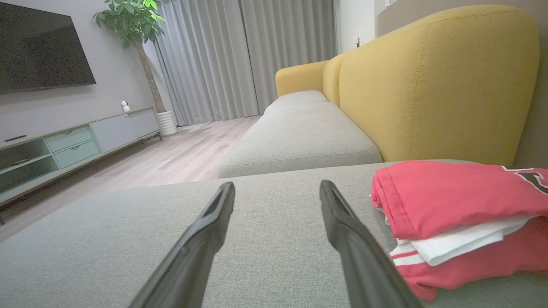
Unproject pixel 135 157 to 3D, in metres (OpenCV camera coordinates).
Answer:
(-1.630, -0.157, 2.464)

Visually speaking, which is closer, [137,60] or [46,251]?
[46,251]

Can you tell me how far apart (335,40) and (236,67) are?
5.542ft

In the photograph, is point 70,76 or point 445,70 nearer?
point 445,70

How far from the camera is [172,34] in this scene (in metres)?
3.54

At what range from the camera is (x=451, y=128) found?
1.676 feet

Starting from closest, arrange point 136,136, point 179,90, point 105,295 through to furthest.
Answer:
point 105,295 → point 136,136 → point 179,90

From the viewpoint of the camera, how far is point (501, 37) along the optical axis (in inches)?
16.69

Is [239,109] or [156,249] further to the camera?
[239,109]

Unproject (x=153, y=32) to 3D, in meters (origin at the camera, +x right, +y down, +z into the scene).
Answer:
(-1.698, -1.945, 2.888)

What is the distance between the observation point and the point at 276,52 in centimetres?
351.8

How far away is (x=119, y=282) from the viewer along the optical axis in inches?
10.16

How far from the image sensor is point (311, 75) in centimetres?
271.6

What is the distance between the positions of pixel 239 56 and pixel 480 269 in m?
4.08

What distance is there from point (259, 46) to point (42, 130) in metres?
3.05

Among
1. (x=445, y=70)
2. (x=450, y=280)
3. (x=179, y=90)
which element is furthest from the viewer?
(x=179, y=90)

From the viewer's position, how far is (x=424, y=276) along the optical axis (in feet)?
0.61

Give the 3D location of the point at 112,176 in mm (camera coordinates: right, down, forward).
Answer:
(-1539, 49, 1981)

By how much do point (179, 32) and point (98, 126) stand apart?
91.71 inches

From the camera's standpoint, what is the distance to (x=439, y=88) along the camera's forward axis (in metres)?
0.48

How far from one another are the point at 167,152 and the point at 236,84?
1979 mm

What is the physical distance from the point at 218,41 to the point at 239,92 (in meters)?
0.88

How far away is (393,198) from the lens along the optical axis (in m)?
0.24
